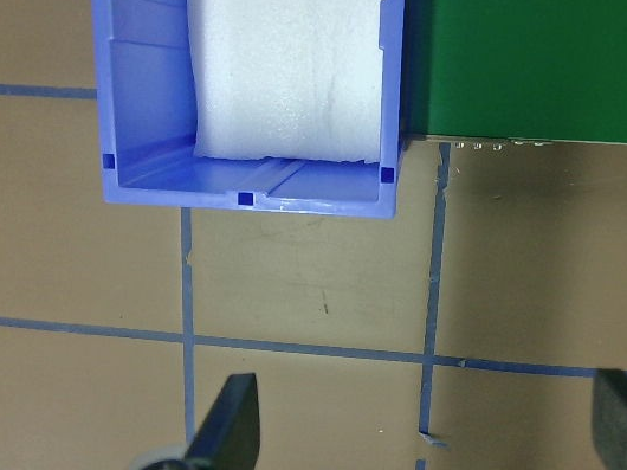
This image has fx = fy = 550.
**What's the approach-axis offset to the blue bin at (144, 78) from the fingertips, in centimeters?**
25.2 cm in the pointing direction.

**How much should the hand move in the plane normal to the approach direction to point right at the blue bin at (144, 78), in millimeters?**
To center the blue bin at (144, 78) on the tool axis, the gripper moves 184 mm left and 109 mm up.

